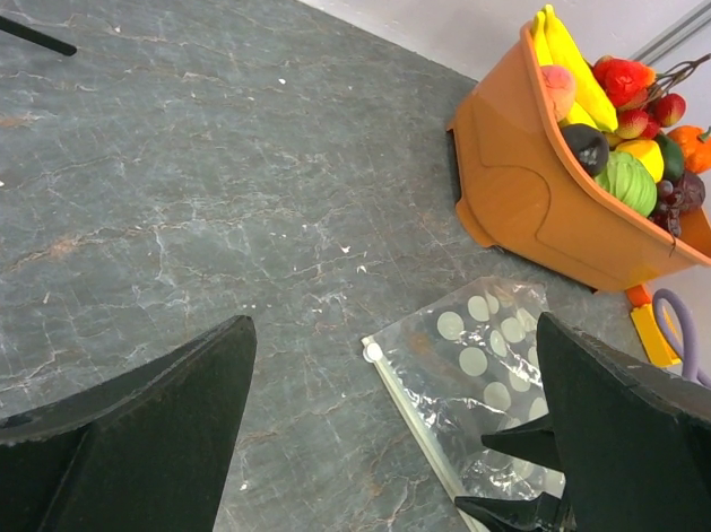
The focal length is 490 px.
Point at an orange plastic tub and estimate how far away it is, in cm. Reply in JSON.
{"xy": [537, 209], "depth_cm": 53.9}
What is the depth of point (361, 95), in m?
0.600
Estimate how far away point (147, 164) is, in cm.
38.5
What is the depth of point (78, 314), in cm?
31.0
